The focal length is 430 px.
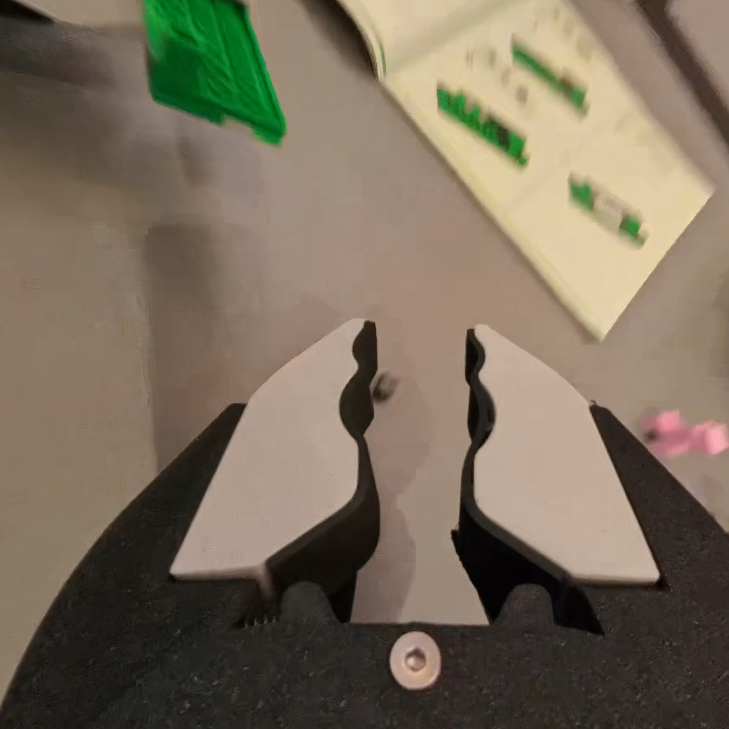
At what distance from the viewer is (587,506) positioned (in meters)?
0.07

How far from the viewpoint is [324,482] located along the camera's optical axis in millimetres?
77

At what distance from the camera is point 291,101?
22.6 centimetres

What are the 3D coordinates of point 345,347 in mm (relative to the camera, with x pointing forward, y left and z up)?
(113, 4, 5)

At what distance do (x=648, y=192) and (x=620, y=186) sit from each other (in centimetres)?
2.6

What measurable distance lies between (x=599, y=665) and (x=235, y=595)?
0.05 m

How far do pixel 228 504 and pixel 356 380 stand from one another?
39 mm

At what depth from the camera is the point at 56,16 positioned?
15.0cm

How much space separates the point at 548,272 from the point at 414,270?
8.5 cm

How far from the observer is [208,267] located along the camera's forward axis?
0.20 m

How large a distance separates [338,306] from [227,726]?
0.18 meters

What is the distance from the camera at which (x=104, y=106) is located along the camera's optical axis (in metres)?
0.20

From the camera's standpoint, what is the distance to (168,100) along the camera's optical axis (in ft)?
0.37

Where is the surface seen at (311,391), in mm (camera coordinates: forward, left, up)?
(100, 11, -6)

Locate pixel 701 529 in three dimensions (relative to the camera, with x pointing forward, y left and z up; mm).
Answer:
(62, -53, -26)

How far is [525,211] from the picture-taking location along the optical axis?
251 mm

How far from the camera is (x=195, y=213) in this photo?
20.5cm
